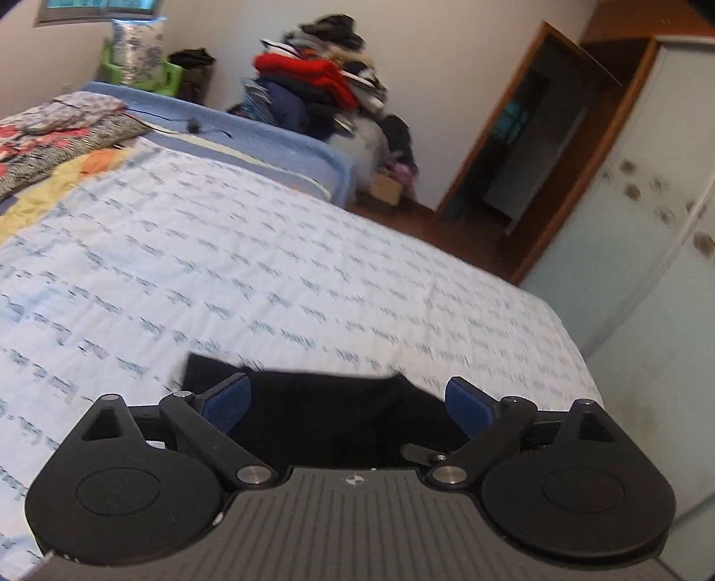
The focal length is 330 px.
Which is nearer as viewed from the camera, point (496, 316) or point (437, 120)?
point (496, 316)

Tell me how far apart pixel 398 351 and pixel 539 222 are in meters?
2.285

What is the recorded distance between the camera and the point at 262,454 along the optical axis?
1.060 feet

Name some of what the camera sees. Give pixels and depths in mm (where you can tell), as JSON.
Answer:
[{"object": "folded floral quilt", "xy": [54, 134]}, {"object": "pale wardrobe", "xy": [648, 215]}, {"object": "bed", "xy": [277, 268], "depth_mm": 570}]

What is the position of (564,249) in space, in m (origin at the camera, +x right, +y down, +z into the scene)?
(1.102, -0.261, 1.476)

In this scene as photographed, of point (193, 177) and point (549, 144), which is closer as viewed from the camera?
point (193, 177)

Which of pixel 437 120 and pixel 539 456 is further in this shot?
pixel 437 120

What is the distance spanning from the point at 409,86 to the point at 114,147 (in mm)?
2147

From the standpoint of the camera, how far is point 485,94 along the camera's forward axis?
209.7 cm

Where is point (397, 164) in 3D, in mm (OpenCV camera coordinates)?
(322, -977, 2267)

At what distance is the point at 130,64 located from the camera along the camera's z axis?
51.62 inches

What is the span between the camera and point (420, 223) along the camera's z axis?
2618 millimetres

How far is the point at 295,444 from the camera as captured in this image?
349 millimetres

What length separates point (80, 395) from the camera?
265mm

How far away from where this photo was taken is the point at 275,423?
0.358 meters

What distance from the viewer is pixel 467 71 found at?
200.2 centimetres

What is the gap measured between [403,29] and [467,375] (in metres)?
2.503

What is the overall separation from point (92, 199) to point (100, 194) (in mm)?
24
